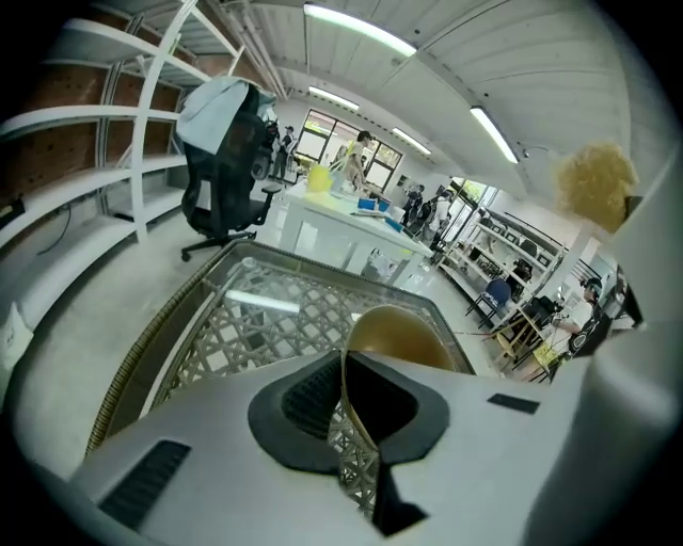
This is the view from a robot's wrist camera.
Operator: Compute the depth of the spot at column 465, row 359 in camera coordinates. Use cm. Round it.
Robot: I'd estimate 34 centimetres.
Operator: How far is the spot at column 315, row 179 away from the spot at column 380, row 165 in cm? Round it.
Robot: Around 514 centimetres.
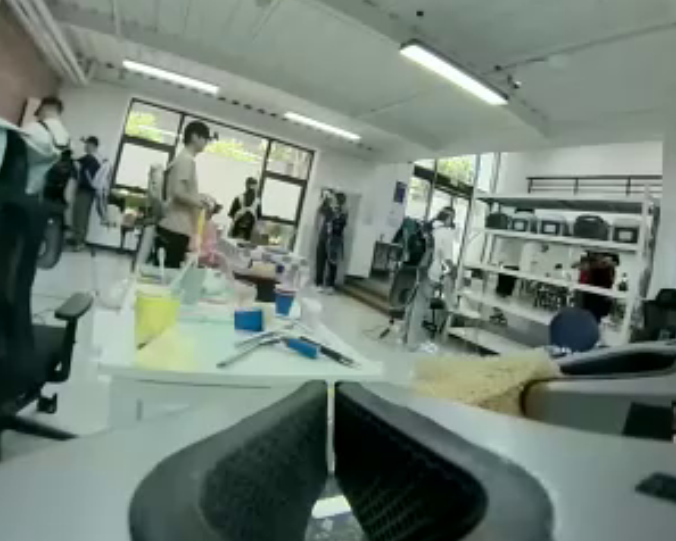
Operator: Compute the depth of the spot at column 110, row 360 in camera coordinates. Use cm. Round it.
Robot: I'd estimate 55 centimetres.
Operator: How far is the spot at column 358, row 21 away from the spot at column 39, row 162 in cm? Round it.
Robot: Around 241 centimetres.
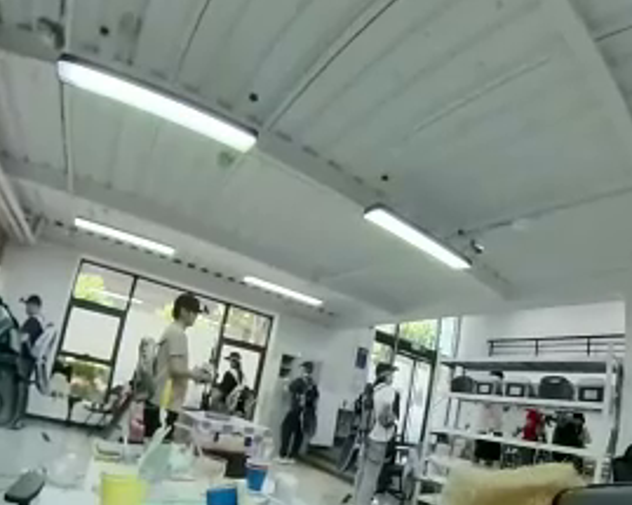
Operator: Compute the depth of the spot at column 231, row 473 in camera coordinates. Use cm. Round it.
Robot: I'd estimate 95 centimetres.
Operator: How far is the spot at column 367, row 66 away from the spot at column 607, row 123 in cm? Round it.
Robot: Around 146 centimetres.
